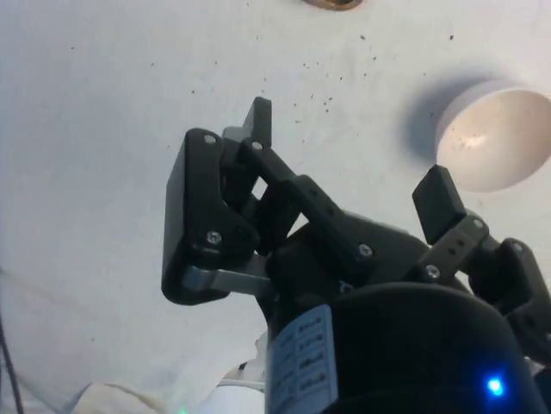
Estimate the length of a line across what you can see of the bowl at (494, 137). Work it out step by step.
Real size ≈ 11.6 cm
Edges: (492, 80), (492, 191)
Apparent size = 191 − 80 = 111 px
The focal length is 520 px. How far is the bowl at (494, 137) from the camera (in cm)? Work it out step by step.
Depth = focal length × real size / apparent size = 520 × 11.6 / 111 = 54.3 cm
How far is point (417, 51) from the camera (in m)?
0.494
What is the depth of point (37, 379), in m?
0.782
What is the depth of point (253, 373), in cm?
80.1
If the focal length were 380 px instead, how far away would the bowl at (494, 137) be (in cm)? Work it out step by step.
Depth = focal length × real size / apparent size = 380 × 11.6 / 111 = 39.7 cm
